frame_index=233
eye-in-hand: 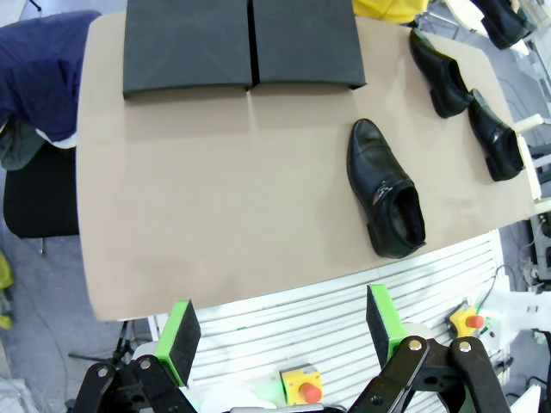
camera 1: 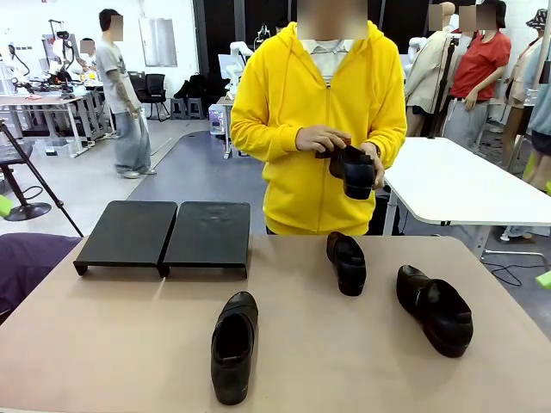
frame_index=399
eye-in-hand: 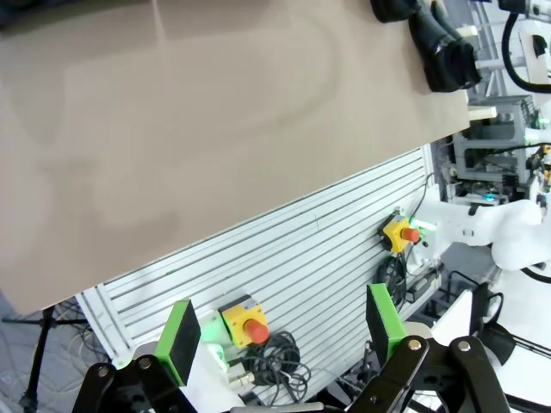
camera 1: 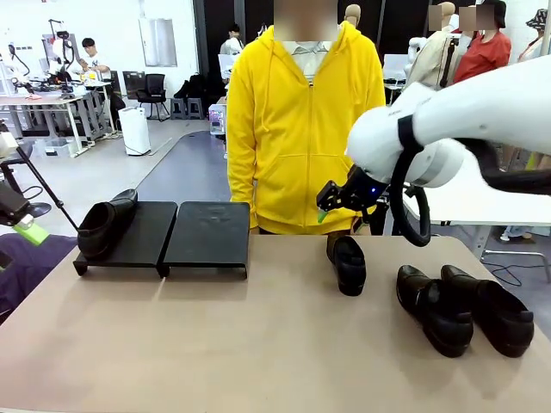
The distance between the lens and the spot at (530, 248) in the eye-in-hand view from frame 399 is 591 mm.
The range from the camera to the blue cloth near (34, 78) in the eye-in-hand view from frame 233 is 661 mm.
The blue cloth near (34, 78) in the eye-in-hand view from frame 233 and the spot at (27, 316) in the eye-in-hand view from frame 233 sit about 1066 mm from each other.
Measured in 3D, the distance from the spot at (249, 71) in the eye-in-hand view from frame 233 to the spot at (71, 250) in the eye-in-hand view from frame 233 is 1184 mm.
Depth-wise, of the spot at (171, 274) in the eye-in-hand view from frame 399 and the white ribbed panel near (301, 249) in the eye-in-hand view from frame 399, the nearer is the spot at (171, 274) in the eye-in-hand view from frame 399.
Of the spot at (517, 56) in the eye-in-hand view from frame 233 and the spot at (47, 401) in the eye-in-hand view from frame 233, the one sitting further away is the spot at (517, 56) in the eye-in-hand view from frame 233.
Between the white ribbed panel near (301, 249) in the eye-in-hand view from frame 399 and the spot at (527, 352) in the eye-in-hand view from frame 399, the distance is 3217 mm.
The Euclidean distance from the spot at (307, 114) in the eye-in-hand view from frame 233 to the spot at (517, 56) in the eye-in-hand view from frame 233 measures 3708 mm.
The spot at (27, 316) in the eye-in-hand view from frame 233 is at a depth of 1063 mm.
